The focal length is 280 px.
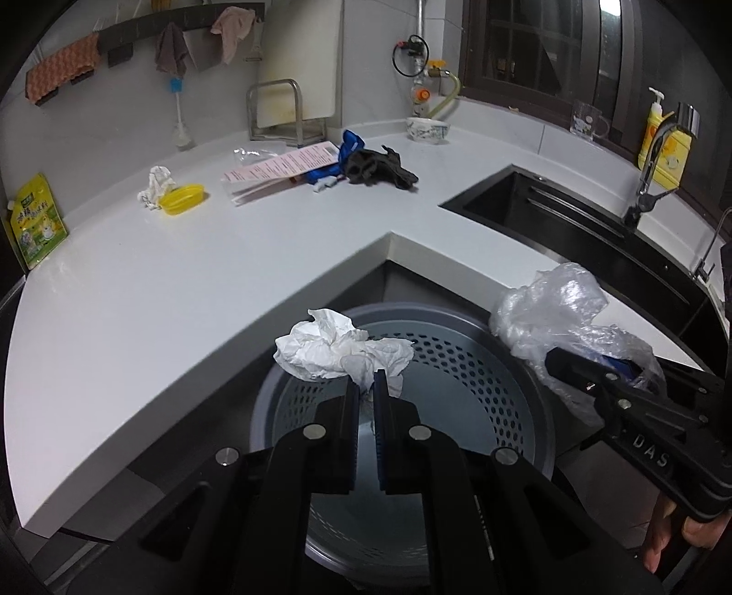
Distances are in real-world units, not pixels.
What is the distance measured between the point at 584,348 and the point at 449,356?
0.643 ft

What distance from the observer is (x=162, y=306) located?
0.19 metres

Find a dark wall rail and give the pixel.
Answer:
(136, 34)

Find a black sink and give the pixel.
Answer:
[562,228]

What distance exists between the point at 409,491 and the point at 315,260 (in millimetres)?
205

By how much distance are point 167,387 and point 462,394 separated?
31.8 centimetres

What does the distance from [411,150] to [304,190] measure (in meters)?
0.32

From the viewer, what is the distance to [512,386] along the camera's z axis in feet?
0.84

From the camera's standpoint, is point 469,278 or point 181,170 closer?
point 469,278

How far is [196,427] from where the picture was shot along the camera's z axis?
19.6 cm

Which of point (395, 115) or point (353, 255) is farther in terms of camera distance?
point (395, 115)

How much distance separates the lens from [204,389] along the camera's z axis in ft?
0.57

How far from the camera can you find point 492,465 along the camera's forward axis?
2.40 inches

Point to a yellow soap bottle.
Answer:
[664,141]

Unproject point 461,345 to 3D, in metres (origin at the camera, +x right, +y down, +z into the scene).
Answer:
(0.106, 0.042, 0.297)

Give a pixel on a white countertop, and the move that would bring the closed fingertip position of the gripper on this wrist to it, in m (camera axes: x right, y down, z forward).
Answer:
(136, 292), offset (-0.222, -0.049, 0.074)

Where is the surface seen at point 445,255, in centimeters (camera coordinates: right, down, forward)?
(7.5, -4.8, 25.4)

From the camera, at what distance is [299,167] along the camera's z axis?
1.154ft

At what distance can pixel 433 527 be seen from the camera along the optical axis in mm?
43

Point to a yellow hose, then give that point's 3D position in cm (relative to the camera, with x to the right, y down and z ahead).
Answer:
(457, 85), at (24.2, -58.7, 54.3)

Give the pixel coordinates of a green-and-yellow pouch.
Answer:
[36,223]

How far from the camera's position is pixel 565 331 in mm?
135
